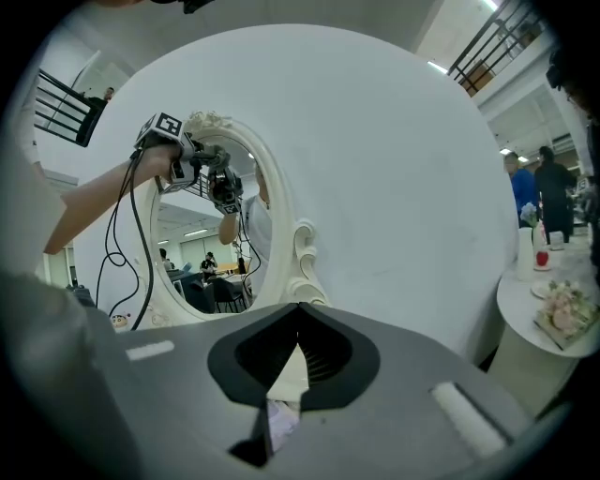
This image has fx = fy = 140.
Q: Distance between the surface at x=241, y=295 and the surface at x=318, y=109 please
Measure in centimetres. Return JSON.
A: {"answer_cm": 267.9}
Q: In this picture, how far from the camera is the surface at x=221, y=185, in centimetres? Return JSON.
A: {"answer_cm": 37.2}
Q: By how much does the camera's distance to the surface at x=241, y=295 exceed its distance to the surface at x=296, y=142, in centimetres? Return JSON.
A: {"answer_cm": 198.9}
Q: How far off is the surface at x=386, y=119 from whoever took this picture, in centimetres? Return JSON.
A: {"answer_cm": 32.2}
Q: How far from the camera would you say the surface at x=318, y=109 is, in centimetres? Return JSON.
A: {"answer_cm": 32.3}
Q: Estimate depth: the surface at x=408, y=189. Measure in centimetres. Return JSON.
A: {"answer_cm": 31.7}
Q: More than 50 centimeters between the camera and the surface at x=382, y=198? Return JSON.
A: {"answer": false}
